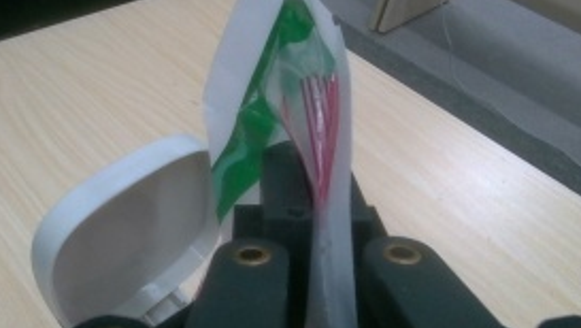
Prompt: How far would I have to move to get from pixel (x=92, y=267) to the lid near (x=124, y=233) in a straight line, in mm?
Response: ~15 mm.

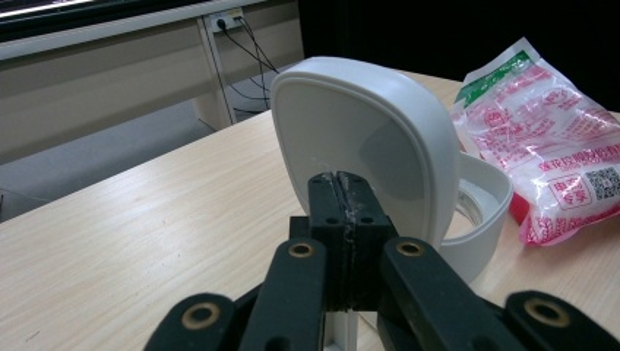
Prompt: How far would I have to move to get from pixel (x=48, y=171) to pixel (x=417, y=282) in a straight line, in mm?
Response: ~2427 mm.

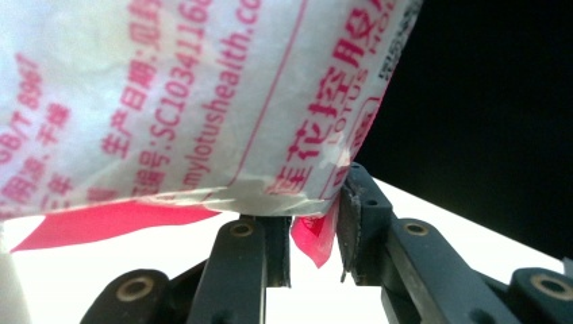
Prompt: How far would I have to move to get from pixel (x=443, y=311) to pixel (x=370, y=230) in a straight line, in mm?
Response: ~29 mm.

